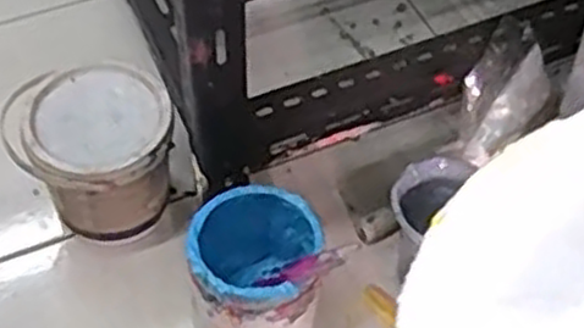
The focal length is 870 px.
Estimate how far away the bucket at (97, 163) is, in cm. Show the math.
Edge pixels: (100, 62), (99, 241)
Actual size ~ 16.0 cm
Apparent size = sqrt((100 - 99)**2 + (241 - 62)**2) = 179 px
Depth = focal length * actual size / apparent size = 870 * 16.0 / 179 = 77.8 cm
